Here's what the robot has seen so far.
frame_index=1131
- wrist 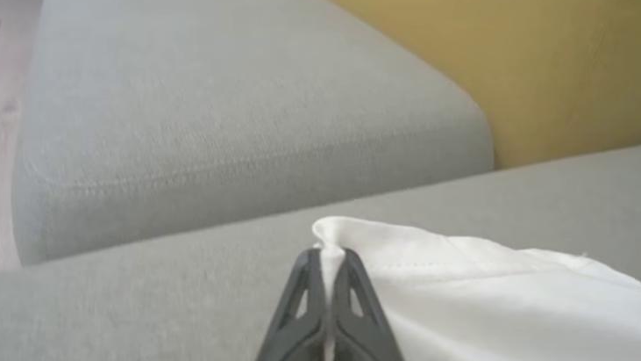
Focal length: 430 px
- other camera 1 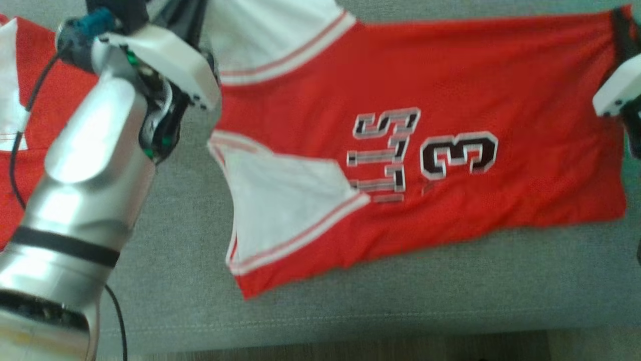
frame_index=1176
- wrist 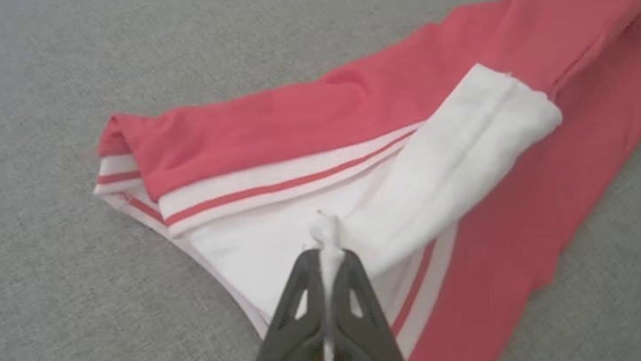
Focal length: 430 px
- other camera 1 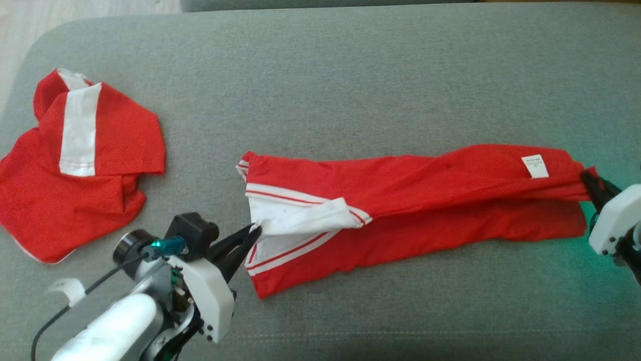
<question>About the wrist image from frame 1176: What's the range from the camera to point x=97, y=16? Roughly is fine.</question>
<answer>28 cm</answer>
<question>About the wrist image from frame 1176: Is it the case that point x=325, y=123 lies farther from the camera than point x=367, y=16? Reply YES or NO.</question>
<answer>NO</answer>
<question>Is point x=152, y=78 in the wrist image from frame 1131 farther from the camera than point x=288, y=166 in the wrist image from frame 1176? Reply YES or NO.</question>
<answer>YES</answer>
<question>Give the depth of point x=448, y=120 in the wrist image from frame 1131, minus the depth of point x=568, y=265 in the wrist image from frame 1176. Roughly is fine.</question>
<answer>33 cm</answer>
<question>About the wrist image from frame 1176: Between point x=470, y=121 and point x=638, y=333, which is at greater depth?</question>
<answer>Point x=638, y=333</answer>
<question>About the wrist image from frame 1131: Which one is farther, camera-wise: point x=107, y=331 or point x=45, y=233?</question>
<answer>Point x=45, y=233</answer>
